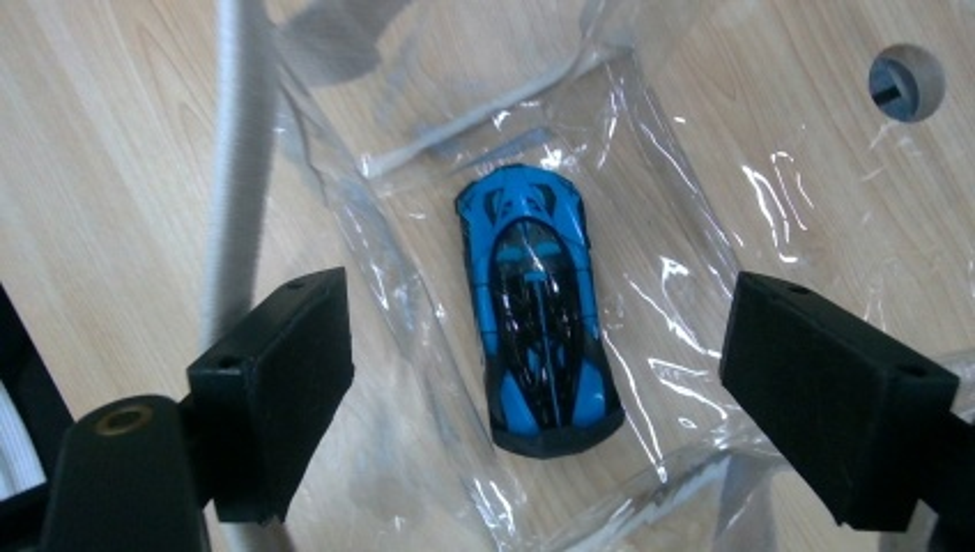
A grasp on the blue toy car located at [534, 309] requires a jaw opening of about 6.3 cm.
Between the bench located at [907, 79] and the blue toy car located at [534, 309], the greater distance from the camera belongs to the bench.
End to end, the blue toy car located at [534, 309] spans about 15.3 cm.
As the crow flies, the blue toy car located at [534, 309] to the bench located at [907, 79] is 28.0 cm.
